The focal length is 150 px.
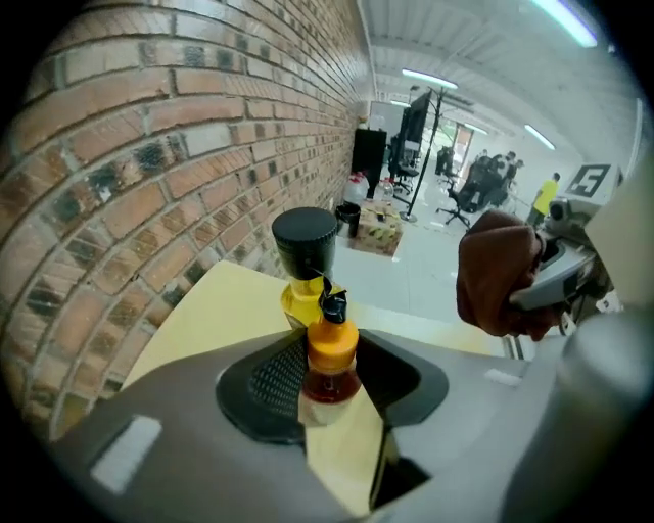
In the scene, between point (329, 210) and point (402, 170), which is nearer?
point (329, 210)

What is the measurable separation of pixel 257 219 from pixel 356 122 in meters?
2.027

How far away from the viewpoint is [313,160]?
0.754m

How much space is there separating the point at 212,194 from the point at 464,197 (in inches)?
112.48

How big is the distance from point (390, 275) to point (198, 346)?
138.3 centimetres

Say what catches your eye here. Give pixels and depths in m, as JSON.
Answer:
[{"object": "bottle", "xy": [330, 363], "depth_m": 0.083}]

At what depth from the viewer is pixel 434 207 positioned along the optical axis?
2530 mm

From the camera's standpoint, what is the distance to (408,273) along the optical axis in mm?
1363

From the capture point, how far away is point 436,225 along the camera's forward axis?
2.074 meters

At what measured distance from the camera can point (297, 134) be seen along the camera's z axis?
0.533 m

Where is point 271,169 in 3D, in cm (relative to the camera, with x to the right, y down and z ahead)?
(-19.3, -29.4, 45.5)

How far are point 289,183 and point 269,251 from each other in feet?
0.965

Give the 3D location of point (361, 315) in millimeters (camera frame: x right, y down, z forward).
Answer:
(56, 102, 258)

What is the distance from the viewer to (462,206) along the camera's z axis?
187.2cm

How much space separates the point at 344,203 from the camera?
1.620 metres

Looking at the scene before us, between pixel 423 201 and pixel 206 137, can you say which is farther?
pixel 423 201

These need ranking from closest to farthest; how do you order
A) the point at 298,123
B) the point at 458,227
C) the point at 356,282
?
the point at 298,123
the point at 356,282
the point at 458,227

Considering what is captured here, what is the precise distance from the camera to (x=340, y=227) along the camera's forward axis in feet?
5.262
